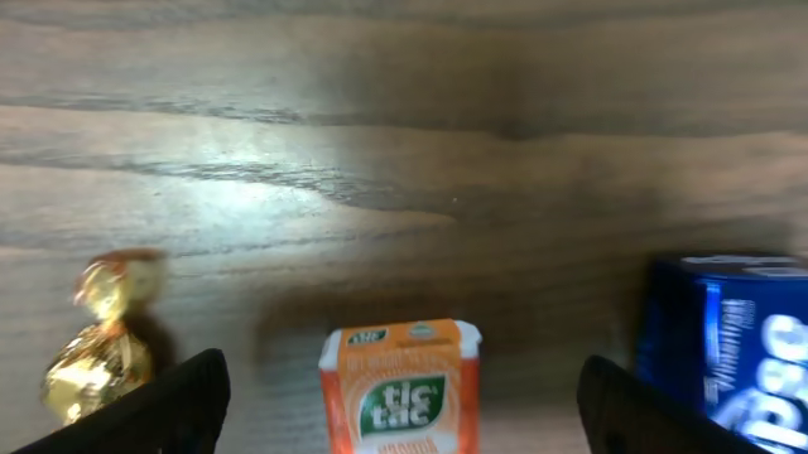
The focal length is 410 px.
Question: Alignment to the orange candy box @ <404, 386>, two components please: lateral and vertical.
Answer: 0.2 centimetres to the right and 0.2 centimetres down.

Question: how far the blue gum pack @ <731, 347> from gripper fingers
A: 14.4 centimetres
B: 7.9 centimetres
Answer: B: 7.9 centimetres

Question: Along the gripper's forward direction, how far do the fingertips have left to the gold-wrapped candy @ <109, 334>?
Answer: 0.7 centimetres.

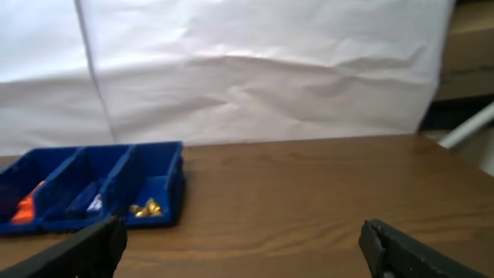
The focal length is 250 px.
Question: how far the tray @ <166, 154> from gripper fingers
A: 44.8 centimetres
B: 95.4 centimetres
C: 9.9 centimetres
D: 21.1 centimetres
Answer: A: 44.8 centimetres

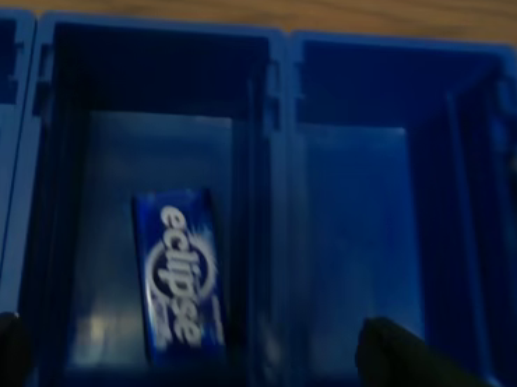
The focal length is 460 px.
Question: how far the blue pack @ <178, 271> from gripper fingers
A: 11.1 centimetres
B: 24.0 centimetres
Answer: A: 11.1 centimetres

